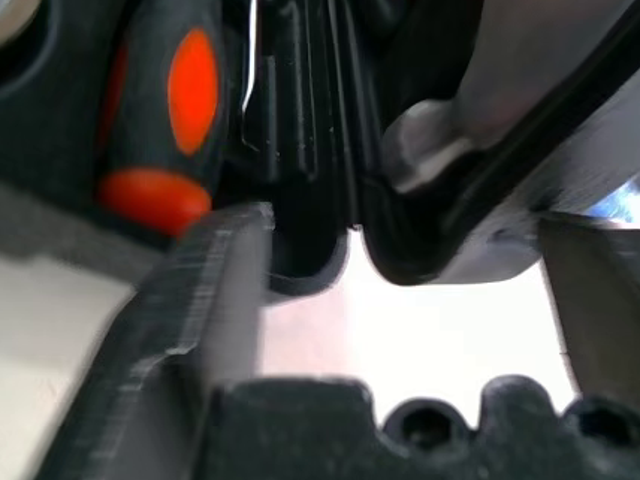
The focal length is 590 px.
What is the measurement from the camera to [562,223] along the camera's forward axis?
95 millimetres

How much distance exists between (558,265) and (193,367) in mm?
62

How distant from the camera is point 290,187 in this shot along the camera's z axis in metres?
0.161

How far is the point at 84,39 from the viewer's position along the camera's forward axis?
0.144 metres

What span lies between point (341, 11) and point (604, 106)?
11.5 centimetres

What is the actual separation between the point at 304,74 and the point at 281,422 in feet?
0.447

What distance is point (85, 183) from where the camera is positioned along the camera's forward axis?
0.128 meters

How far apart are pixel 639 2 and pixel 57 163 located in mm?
110

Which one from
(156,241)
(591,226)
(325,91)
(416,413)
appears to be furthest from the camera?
(325,91)

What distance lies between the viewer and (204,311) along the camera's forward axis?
69 mm

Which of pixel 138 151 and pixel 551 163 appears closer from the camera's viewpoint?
pixel 551 163

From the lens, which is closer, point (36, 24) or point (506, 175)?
point (506, 175)

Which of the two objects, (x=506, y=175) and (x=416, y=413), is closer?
(x=416, y=413)

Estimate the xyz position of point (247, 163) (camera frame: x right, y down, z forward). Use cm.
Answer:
(-2.0, -2.1, 16.5)

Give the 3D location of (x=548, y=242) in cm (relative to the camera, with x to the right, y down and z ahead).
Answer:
(4.0, 0.0, 10.0)

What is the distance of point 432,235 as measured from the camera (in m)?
0.129

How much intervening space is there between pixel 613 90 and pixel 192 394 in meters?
0.069

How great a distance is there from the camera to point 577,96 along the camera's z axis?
0.277 feet

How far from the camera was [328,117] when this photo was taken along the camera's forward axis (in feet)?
0.550

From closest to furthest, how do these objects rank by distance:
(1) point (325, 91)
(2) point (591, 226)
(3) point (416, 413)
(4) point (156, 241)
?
(3) point (416, 413)
(2) point (591, 226)
(4) point (156, 241)
(1) point (325, 91)

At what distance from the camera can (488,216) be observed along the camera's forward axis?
10.7 cm

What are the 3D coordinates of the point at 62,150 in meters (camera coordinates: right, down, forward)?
(-0.054, -0.019, 0.127)
